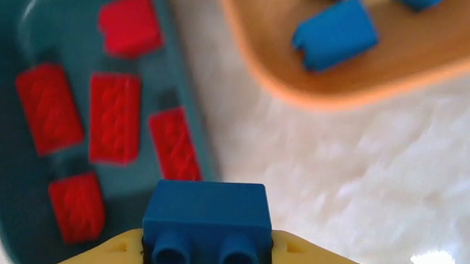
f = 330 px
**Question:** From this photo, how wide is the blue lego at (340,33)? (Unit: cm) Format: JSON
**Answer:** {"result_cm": 4.0}

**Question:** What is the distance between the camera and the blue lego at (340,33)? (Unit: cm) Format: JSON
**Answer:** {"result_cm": 18.8}

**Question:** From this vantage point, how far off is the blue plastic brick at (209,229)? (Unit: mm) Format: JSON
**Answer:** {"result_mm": 78}

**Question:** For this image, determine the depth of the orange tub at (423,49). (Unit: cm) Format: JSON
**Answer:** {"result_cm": 20.2}

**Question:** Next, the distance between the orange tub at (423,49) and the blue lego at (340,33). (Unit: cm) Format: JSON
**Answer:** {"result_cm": 6.0}

